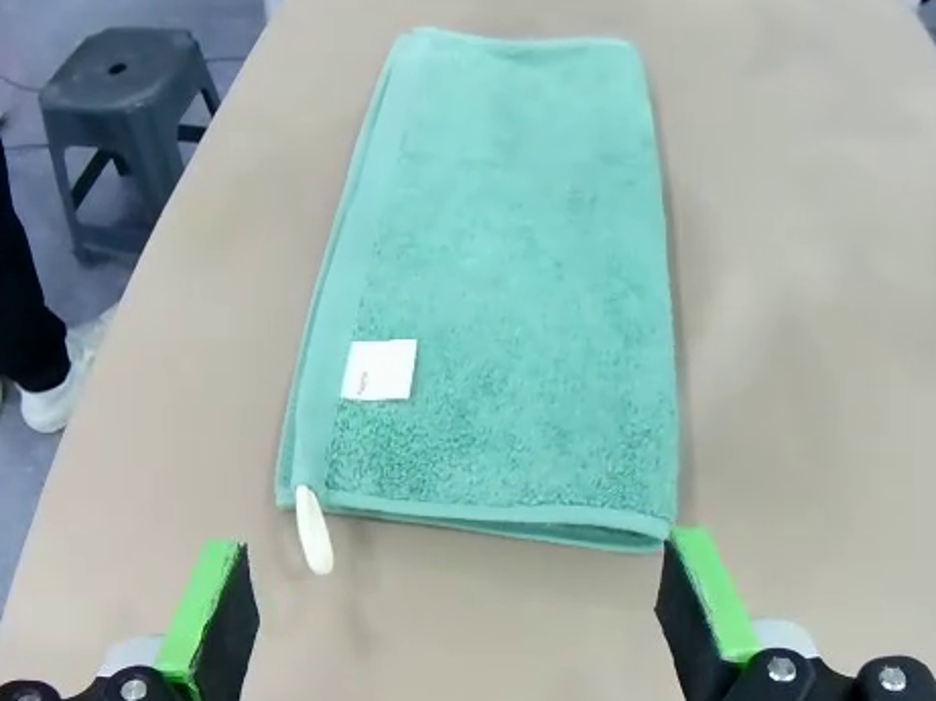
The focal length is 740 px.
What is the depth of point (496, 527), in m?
0.296
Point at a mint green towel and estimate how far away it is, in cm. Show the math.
Position in the image: (496, 238)
Opposite edges: (325, 257), (671, 302)
Apparent span = sqrt((671 - 325)**2 + (302 - 257)**2) = 349 px
True span ~ 17.3 cm
Depth = focal length * true span / apparent span = 740 * 17.3 / 349 = 36.7 cm
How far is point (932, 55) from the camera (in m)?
0.569
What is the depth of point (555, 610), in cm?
28.2
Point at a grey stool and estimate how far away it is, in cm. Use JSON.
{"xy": [118, 96], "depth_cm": 113.5}
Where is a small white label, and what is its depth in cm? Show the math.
Position in the image: (380, 368)
Opposite edges: (346, 369), (413, 369)
Apparent span = 413 - 346 = 67 px
True span ~ 3.1 cm
Depth = focal length * true span / apparent span = 740 * 3.1 / 67 = 34.2 cm
